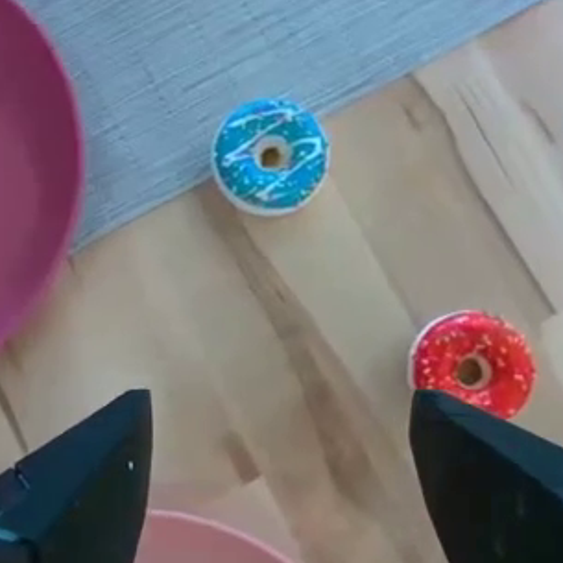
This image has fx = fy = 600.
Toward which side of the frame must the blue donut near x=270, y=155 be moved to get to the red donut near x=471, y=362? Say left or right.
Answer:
right
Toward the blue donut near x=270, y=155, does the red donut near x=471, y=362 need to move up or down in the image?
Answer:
up
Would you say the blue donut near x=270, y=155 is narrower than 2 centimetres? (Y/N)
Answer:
N
